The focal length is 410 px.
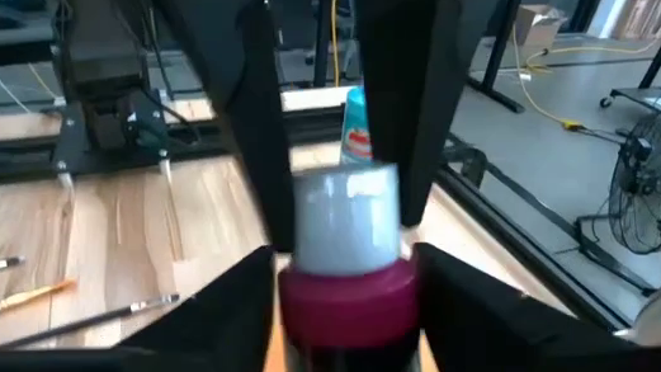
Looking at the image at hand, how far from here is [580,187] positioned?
2158 millimetres

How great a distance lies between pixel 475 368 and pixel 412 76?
60mm

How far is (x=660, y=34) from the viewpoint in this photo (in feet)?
15.387

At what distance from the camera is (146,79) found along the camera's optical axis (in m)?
0.447

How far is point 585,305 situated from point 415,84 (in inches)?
13.96

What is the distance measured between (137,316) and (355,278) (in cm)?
29.1

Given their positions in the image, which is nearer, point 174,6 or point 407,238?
point 174,6

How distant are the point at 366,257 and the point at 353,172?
0.061 ft

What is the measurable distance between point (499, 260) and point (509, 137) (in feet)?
7.780

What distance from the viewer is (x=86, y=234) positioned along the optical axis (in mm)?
387

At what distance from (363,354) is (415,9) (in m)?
0.074

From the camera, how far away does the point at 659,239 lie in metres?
1.544

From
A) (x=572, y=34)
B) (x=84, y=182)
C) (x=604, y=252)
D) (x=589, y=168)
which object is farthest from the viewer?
(x=572, y=34)

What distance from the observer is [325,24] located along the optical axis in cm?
243.8

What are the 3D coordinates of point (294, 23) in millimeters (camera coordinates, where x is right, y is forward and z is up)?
(-273, 3127, 1229)

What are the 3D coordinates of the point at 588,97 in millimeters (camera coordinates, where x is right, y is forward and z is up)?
(1994, 3287, 689)

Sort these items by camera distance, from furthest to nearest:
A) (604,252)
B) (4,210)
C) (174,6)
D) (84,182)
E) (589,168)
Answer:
(589,168) → (604,252) → (84,182) → (4,210) → (174,6)

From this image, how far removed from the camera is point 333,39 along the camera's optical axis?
2.468 m

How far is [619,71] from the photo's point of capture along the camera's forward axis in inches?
154.42

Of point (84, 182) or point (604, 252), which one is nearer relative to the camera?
point (84, 182)

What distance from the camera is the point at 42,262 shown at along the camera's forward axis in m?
0.354

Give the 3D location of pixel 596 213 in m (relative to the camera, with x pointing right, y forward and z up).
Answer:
(1.209, 1.925, -0.128)

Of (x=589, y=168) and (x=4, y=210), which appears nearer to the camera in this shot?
(x=4, y=210)
